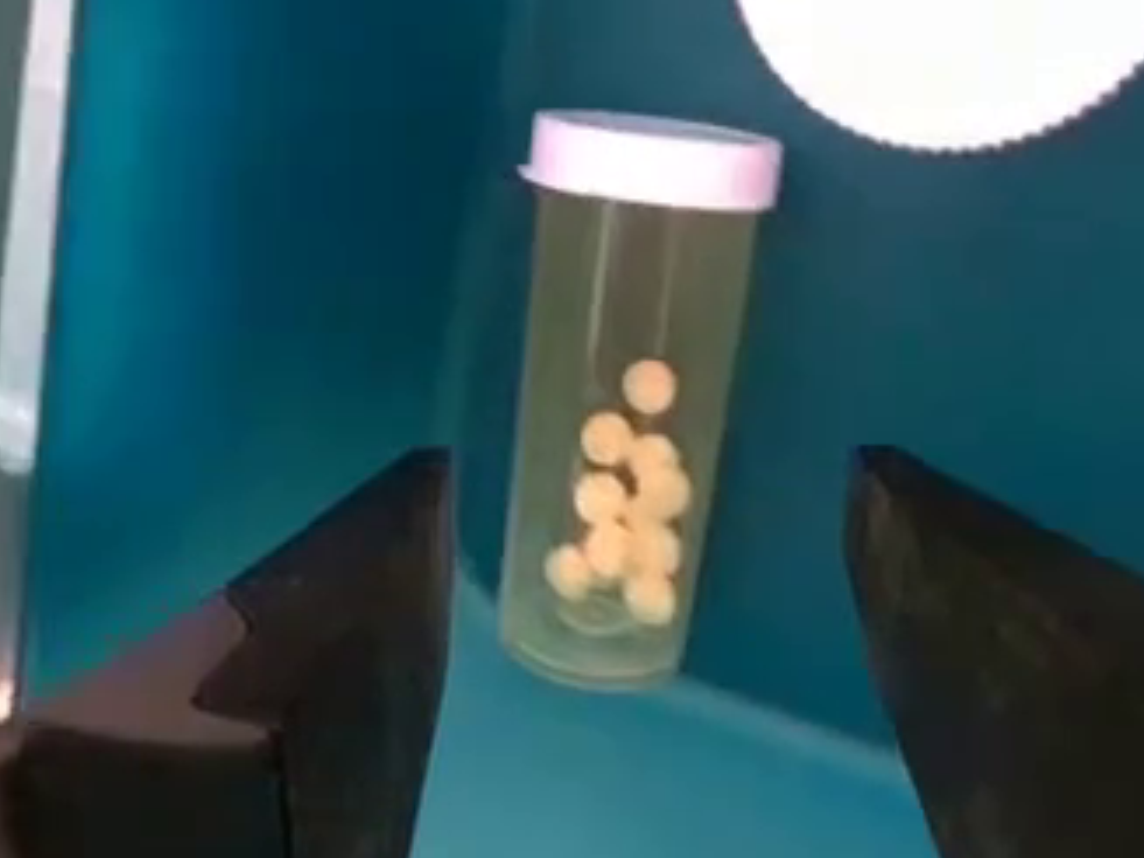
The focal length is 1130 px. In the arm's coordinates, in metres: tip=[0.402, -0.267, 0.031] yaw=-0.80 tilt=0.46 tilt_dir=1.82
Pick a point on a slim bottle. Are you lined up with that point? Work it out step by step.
Slim bottle: pixel (634, 376)
Spot straight below the gripper: (691, 447)
Gap right in the image ≈ -0.006 m
Gap up in the image ≈ 0.008 m
Image right, in the arm's axes = (cos(yaw), sin(yaw)) = (cos(-0.80), sin(-0.80)) = (0.697, -0.717)
Image up, in the arm's axes = (-sin(yaw), cos(yaw)) = (0.717, 0.697)
Move = gap right · image right + gap up · image up = -0.006 · (0.697, -0.717) + 0.008 · (0.717, 0.697) = (0.002, 0.010) m
Target = tip + move = (0.402, -0.267) + (0.002, 0.010) = (0.404, -0.257) m
Distance to move = √(0.002² + 0.010²) = 0.010 m
Lined up (within 0.02 m)? 0.010 < 0.02, so yes
